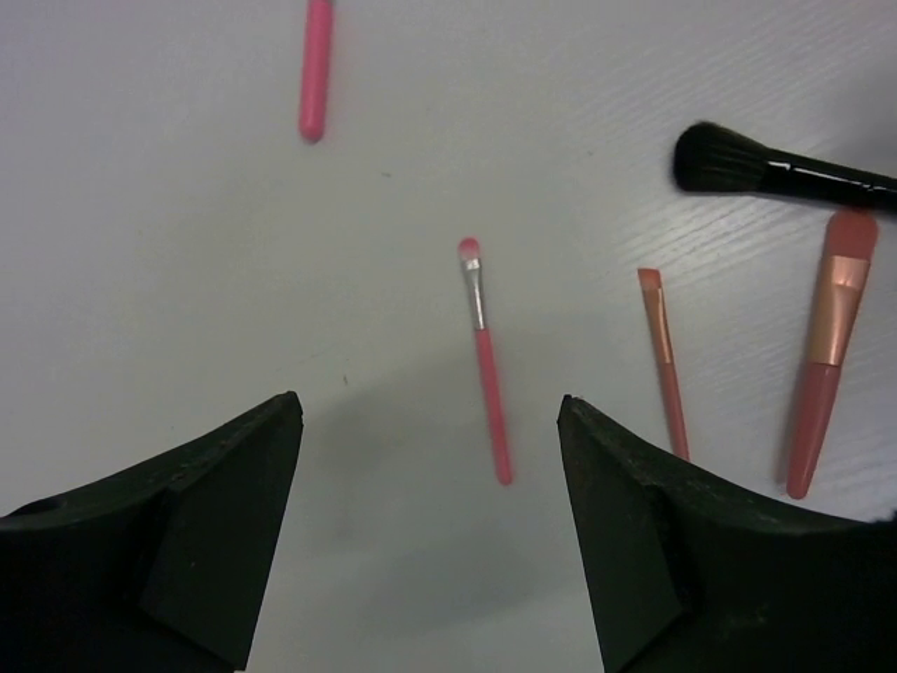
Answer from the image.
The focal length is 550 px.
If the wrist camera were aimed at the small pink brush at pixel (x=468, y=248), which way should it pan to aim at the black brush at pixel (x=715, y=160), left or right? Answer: Right.
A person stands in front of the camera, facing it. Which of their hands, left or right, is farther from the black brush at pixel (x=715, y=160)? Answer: Right.
